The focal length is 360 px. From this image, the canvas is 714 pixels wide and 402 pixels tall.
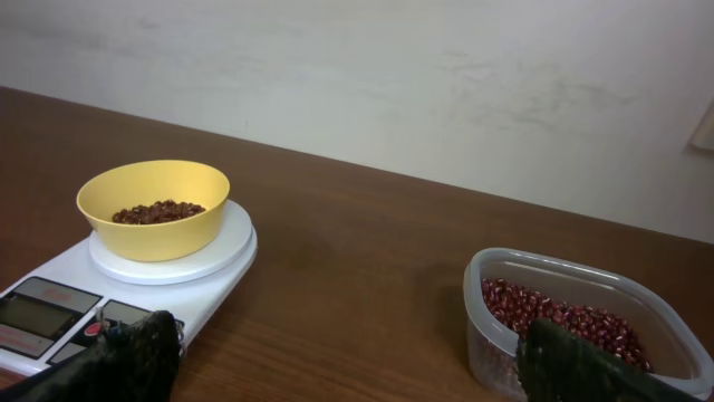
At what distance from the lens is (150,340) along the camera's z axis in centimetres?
8.3

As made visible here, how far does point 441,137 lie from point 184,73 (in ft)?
1.53

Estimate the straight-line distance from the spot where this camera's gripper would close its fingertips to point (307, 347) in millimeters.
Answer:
222

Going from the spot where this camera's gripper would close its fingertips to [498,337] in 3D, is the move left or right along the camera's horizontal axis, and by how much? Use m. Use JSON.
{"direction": "right", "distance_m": 0.096}

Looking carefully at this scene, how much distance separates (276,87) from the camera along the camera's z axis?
618mm

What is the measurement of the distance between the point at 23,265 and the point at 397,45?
20.43 inches

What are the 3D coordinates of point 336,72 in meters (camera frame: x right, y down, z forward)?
(-0.028, -0.207, 0.583)

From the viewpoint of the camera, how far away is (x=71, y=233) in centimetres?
37.9

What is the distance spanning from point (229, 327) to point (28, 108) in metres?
0.69

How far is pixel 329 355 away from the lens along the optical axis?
0.29 metres

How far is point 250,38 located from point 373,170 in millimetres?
298

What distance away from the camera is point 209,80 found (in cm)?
64.3

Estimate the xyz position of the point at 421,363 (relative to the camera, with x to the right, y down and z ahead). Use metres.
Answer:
(0.055, 0.134, 0.297)

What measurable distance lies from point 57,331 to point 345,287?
0.23m

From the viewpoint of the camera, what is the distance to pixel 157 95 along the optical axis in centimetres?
67.9

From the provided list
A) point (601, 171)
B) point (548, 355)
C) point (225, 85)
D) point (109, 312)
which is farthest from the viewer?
point (225, 85)

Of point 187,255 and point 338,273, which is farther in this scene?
point 338,273

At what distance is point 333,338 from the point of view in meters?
0.31

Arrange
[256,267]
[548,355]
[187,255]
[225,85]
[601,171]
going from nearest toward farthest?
[548,355] → [187,255] → [256,267] → [601,171] → [225,85]

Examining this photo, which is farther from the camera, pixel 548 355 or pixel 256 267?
pixel 256 267

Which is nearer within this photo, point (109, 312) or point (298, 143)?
point (109, 312)

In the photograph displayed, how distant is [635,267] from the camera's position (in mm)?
470

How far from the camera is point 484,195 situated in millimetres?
601

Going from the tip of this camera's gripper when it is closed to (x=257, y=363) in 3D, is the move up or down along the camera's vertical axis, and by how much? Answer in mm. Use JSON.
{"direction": "down", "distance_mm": 90}

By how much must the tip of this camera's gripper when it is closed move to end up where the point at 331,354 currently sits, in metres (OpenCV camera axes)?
(-0.018, 0.090, 0.198)

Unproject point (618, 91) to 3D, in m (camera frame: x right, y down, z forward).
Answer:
(0.371, -0.153, 0.502)

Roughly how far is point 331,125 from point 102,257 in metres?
0.41
